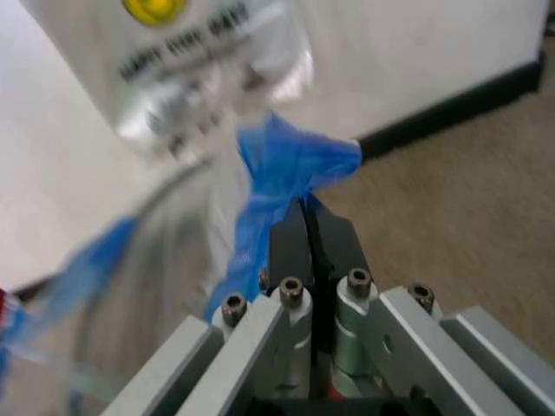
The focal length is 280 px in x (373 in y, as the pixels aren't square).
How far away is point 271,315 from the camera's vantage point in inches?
2.94

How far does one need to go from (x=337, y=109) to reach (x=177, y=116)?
270 millimetres

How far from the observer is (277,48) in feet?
1.216

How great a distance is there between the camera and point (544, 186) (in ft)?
1.330

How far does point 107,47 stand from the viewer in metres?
0.396

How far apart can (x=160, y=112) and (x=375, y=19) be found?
343 mm

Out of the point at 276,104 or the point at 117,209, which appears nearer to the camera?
the point at 276,104

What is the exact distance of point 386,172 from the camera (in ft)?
1.741

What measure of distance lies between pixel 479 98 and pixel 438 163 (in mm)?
108

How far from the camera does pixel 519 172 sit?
1.410 feet

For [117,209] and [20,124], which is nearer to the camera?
[20,124]

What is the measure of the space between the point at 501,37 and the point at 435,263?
281mm

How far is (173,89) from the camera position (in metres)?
0.440

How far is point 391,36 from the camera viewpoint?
421mm

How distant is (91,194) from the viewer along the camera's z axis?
22.85 inches

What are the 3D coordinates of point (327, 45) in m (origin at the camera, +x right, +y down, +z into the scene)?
(0.080, -0.189, 0.426)

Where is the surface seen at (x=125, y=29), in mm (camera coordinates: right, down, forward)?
(-211, -193, 395)

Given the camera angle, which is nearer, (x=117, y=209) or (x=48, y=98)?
(x=48, y=98)

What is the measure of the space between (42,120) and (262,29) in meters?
0.407

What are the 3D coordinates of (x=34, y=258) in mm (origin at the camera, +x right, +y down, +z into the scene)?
(-600, 89, 698)

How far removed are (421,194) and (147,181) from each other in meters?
0.513
